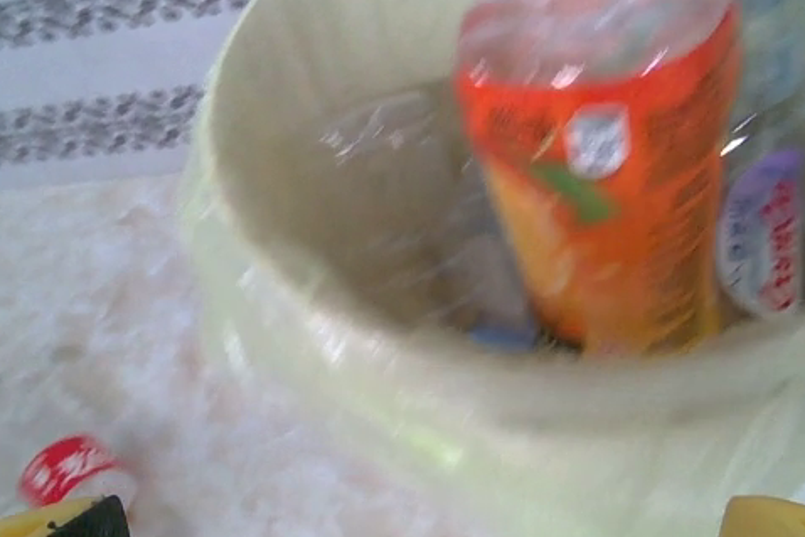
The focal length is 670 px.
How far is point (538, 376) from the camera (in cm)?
15.1
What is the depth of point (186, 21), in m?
0.521
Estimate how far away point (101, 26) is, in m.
0.534
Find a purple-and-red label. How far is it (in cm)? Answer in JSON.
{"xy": [765, 233], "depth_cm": 23.4}
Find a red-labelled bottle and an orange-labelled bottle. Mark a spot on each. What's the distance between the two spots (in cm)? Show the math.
Red-labelled bottle: at (85, 475), depth ≈ 45.2 cm
Orange-labelled bottle: at (605, 155), depth ≈ 14.0 cm
Offset across the image ≈ 31.3 cm
Depth offset = 45.2 - 14.0 = 31.2 cm
Straight-line distance = √(offset across the image² + depth offset²) = √(31.3² + 31.2²) = 44.2 cm
